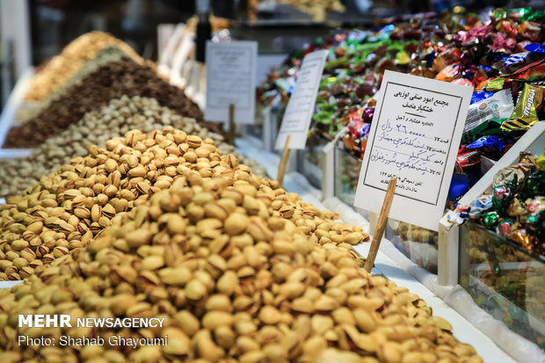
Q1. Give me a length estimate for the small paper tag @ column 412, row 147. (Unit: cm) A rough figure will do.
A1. 16

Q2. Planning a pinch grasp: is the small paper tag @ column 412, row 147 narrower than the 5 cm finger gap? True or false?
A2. false

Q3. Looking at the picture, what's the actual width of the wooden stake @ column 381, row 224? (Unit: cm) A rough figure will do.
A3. 1

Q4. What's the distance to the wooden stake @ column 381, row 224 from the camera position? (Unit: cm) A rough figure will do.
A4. 95

